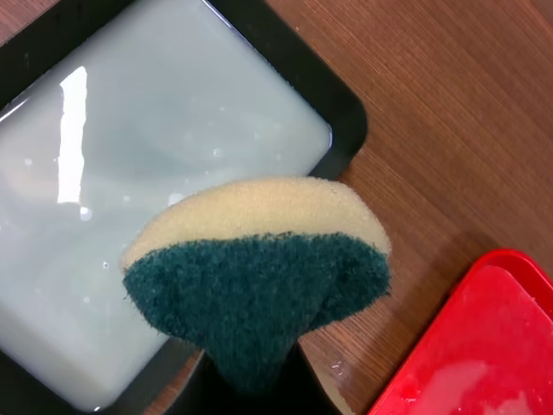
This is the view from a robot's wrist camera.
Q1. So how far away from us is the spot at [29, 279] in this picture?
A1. About 214mm

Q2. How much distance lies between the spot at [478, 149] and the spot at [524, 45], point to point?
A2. About 124mm

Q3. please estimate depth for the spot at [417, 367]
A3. About 294mm

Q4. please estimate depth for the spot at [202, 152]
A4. About 255mm

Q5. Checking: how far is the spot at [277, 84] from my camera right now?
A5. About 277mm

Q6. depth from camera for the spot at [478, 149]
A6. About 338mm

